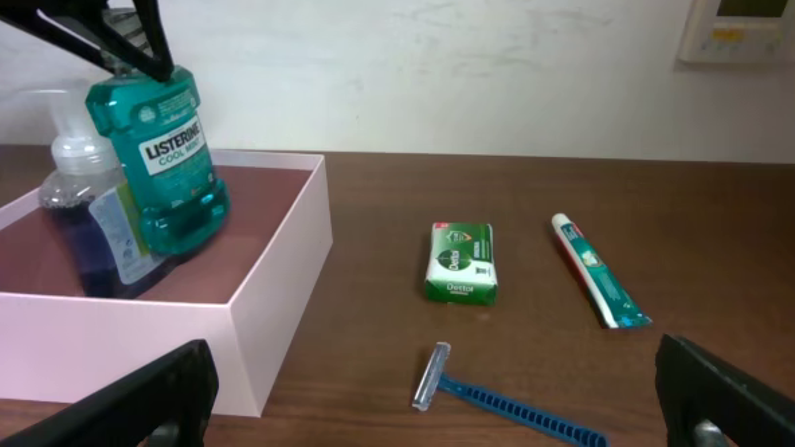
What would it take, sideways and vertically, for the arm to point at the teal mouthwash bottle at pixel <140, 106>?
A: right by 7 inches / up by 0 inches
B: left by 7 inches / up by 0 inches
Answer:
B
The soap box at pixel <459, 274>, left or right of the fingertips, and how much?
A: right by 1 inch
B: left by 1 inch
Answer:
A
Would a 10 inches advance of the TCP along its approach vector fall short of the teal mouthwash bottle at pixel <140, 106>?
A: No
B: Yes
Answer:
A
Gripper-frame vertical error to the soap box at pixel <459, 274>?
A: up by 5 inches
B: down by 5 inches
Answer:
B
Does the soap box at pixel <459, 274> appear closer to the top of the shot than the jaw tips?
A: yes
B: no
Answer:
A
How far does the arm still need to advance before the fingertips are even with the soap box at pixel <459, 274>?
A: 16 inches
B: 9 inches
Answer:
B
